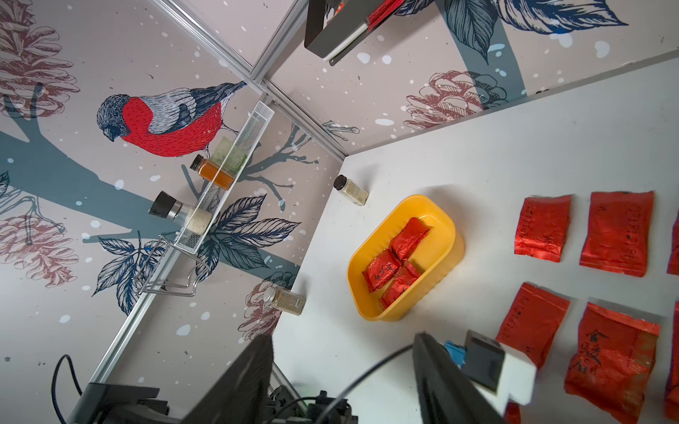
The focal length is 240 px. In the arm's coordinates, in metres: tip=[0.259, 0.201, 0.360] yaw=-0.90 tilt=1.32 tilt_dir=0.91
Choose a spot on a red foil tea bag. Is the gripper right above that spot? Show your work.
Red foil tea bag: at (545, 212)
Where the gripper would land: (547, 418)
Offset right in the image ≈ 0.115 m
Offset up in the image ≈ 0.215 m
Image right, in the arm's axes = (cos(yaw), sin(yaw)) = (cos(-0.90), sin(-0.90)) = (0.622, -0.783)
Image up, in the arm's axes = (-sin(yaw), cos(yaw)) = (0.783, 0.622)
Move = offset right * image right + offset up * image up = 0.115 * (0.622, -0.783) + 0.215 * (0.783, 0.622) = (0.240, 0.044) m
New position = tip + move = (0.259, 0.201) + (0.240, 0.044) = (0.499, 0.245) m
Length of the move = sqrt(0.240^2 + 0.044^2) = 0.244 m
Lined up (within 0.02 m)? 0.244 >= 0.02, so no
